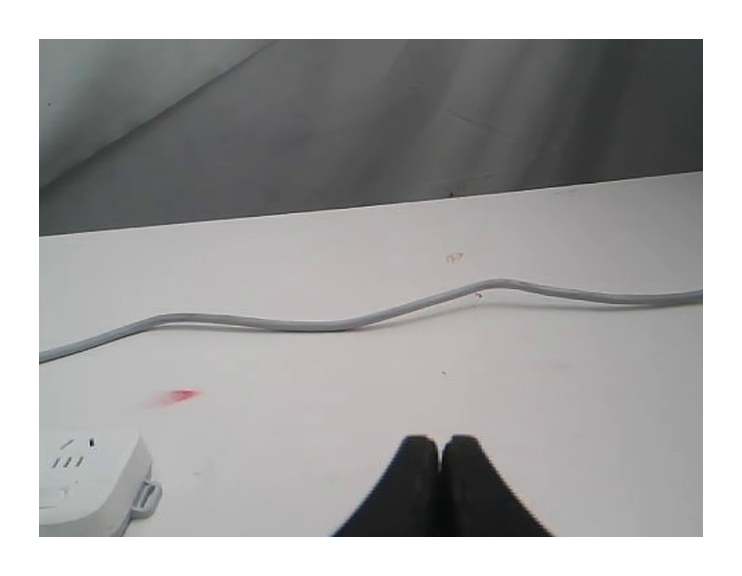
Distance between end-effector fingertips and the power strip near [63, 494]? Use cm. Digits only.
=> 28.1
